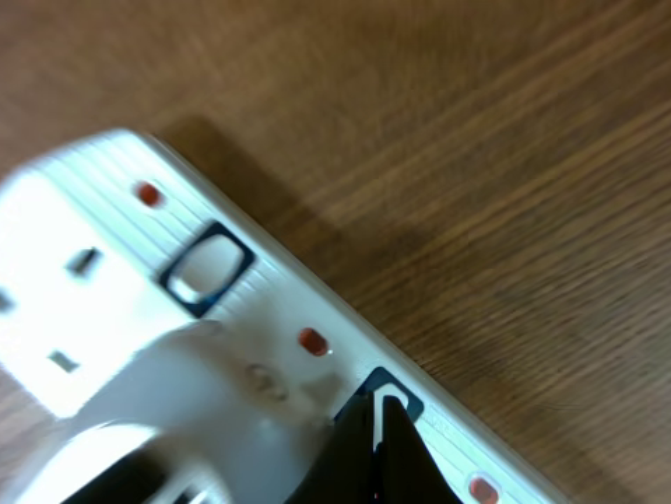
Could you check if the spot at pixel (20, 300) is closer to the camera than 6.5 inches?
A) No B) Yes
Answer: B)
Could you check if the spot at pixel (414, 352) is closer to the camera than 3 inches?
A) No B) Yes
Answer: A)
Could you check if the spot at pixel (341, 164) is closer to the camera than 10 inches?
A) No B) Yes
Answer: B)
